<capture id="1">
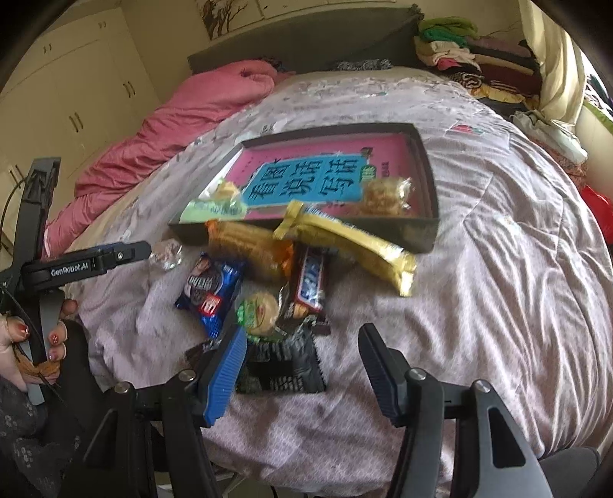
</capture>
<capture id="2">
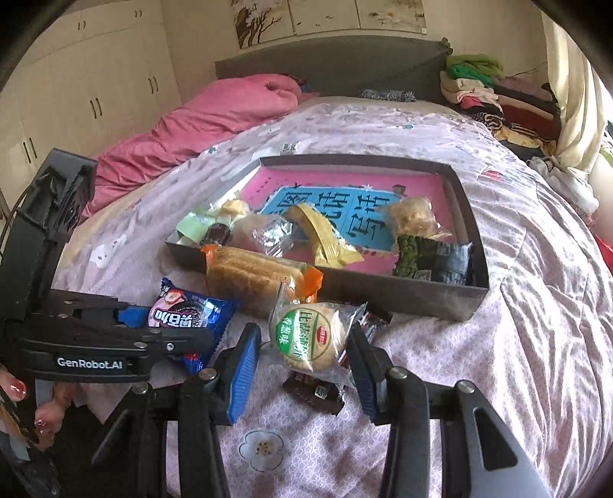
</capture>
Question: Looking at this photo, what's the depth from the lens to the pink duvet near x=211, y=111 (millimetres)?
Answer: 606 mm

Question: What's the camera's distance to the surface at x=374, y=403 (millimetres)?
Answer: 67 mm

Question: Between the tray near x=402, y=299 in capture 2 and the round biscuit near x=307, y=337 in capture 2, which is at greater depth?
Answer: the tray

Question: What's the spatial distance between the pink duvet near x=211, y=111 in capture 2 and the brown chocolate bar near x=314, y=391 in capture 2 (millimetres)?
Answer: 819 mm

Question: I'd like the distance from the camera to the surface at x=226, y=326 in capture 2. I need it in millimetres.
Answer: 173 mm

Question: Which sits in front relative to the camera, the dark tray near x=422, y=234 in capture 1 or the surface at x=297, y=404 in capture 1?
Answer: the surface at x=297, y=404 in capture 1

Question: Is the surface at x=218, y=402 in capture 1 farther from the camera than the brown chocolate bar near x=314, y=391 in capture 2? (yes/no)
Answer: no

